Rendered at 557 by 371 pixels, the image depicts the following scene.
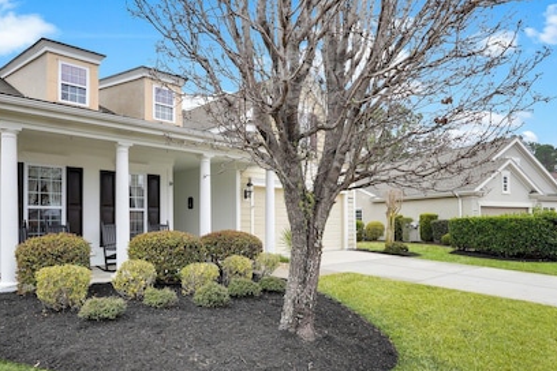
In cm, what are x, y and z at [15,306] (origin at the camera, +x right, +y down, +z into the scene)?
(-378, 173, 515)

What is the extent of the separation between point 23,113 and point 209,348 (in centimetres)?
534

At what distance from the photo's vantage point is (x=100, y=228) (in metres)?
9.75

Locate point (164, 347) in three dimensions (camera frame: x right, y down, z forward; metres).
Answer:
(-1.20, 1.70, 3.93)

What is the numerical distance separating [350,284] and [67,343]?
5229 millimetres

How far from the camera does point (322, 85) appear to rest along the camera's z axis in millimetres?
4889

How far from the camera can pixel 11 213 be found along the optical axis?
247 inches

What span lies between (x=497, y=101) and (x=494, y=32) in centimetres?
70

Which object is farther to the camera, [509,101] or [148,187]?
[148,187]

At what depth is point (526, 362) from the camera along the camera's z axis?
451cm

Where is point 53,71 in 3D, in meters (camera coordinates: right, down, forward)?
(-5.07, -2.56, 8.52)

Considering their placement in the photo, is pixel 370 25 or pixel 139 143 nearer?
pixel 370 25

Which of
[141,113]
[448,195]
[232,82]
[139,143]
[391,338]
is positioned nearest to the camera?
[232,82]

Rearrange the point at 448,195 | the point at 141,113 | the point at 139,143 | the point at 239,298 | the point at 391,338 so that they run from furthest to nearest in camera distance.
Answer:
the point at 448,195
the point at 141,113
the point at 139,143
the point at 239,298
the point at 391,338

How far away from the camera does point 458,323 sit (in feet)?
18.6

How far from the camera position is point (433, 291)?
737 centimetres

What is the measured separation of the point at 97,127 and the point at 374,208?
18.8 meters

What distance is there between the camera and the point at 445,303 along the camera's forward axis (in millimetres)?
6601

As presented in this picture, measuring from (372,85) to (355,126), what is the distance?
45 cm

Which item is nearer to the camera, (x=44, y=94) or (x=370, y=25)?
(x=370, y=25)

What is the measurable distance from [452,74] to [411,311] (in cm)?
347

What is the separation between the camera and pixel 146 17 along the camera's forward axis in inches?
171

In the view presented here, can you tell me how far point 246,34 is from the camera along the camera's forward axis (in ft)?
13.5
